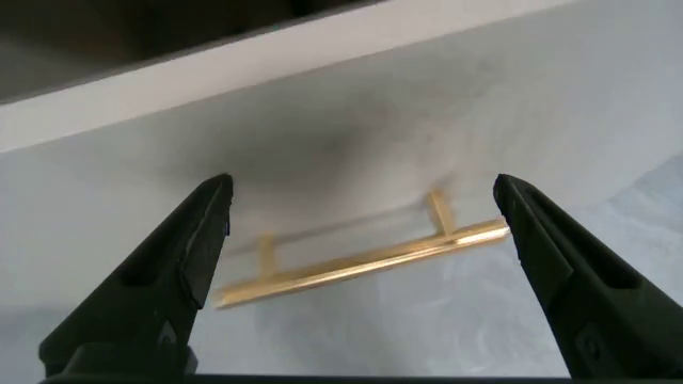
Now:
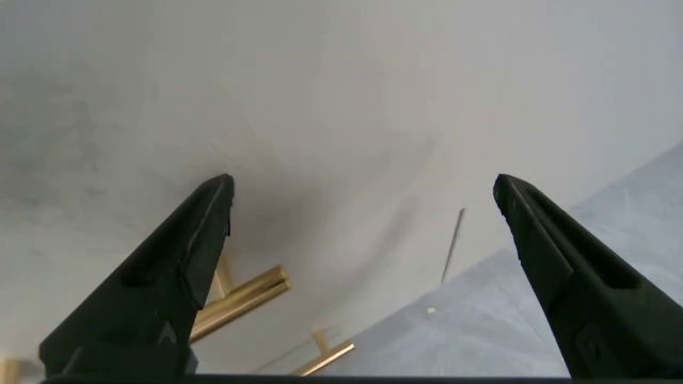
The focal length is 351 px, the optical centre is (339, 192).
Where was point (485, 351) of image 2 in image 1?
[505, 259]
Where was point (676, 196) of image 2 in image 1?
out of view
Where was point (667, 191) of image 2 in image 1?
out of view
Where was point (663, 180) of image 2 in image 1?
out of view
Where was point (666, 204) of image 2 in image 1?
out of view
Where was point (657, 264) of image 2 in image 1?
out of view
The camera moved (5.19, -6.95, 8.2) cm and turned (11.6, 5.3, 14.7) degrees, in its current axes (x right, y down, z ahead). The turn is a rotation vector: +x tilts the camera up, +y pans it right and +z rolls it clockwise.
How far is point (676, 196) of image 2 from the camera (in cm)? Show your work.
In image 1: out of view, so can't triangulate
Estimated depth: about 59.7 cm
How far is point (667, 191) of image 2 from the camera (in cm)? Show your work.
In image 1: out of view, so can't triangulate
Estimated depth: about 60.5 cm
